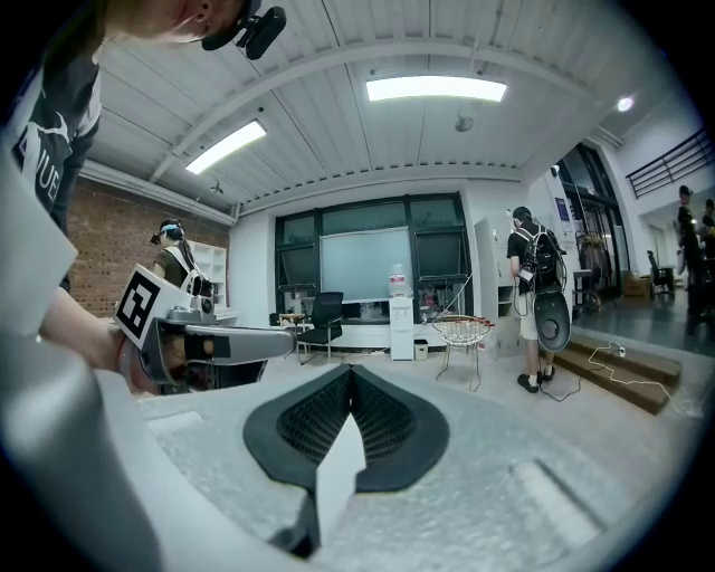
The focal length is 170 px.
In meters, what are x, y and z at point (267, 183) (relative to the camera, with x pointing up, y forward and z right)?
(1.728, 2.539, -1.522)

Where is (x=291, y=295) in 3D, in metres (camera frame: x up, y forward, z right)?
(-0.270, 3.230, -1.253)

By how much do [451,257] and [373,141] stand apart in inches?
83.38

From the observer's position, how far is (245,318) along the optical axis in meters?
2.982

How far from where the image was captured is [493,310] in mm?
1794

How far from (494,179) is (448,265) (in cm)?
172.5

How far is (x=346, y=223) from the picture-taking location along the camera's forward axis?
3.029 meters

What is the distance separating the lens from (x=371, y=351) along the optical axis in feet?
8.021

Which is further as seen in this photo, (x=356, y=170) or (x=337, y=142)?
(x=356, y=170)

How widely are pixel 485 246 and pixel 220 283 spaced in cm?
448.7

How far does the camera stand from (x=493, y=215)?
1.741 meters

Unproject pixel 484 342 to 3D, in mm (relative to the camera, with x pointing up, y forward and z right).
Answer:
(-731, 1680, 1570)

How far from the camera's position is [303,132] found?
159.2 centimetres

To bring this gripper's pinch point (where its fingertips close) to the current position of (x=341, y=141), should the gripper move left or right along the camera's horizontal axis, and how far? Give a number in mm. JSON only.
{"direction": "left", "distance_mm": 158}

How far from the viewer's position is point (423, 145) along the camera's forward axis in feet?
6.089

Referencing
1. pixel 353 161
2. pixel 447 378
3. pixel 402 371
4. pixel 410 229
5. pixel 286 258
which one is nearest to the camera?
pixel 447 378

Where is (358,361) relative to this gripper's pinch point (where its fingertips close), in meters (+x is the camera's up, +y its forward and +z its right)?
(-1.026, 2.055, 0.060)

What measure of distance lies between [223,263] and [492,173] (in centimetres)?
512.9

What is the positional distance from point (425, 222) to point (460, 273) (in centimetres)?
104.9

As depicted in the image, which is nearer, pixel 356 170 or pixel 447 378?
pixel 447 378

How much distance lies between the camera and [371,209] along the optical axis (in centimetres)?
293.6

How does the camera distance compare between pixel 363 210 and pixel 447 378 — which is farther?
pixel 363 210

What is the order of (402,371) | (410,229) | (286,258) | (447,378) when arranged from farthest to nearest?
(286,258)
(410,229)
(402,371)
(447,378)

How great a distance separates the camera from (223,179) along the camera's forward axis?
6.986 feet

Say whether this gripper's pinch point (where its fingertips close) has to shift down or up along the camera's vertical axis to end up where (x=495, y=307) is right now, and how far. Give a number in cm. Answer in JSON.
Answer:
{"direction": "down", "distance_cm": 27.2}

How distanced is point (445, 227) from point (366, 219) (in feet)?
4.471

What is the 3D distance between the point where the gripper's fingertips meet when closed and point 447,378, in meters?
1.984
